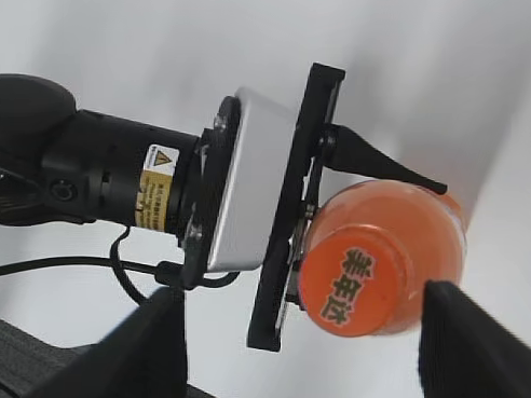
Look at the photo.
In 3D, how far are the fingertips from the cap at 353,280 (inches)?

The fingertips are 1in from the cap at 353,280.

